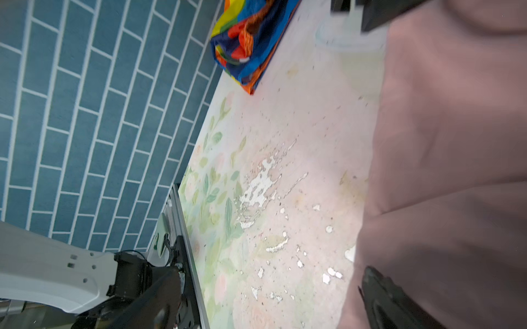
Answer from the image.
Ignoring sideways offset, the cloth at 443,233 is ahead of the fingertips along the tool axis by 2.3 cm.
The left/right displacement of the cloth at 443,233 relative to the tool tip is 10.9 cm to the right.
